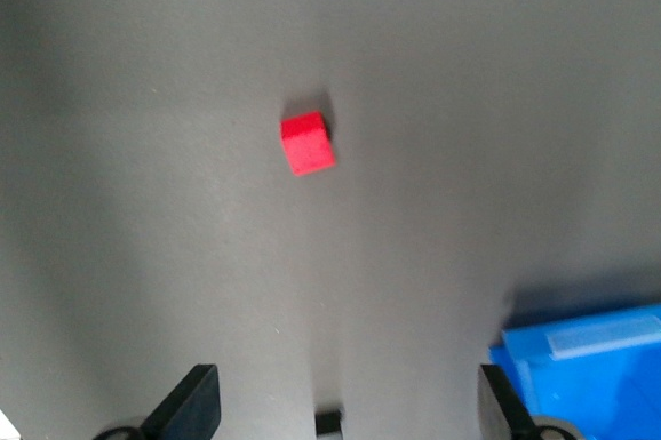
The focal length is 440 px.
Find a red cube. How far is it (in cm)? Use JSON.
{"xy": [305, 143], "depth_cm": 35.1}
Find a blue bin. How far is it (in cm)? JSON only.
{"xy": [631, 375], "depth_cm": 63.1}
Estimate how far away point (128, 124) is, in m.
0.35
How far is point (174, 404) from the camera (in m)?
0.12
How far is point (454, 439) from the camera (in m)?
0.70
